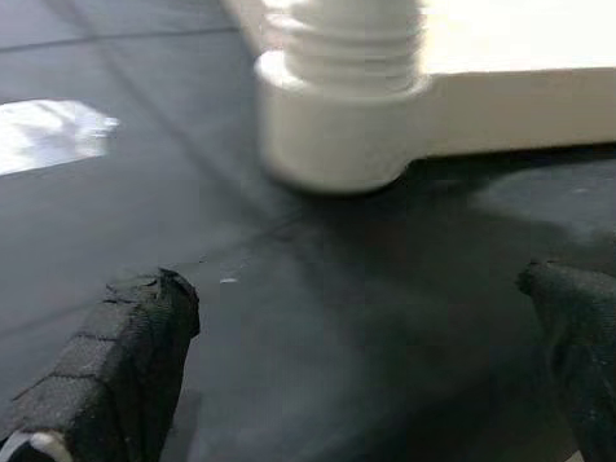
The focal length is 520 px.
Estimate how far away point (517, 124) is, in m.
0.205
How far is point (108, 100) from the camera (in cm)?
22.1
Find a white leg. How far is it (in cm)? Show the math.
Position in the image: (342, 87)
Opposite edges: (259, 61), (416, 61)
Size in the image = 416 - 259 = 157 px
Real size ≈ 5.2 cm
Depth = focal length · real size / size in the image = 520 · 5.2 / 157 = 17.2 cm
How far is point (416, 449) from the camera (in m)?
0.123
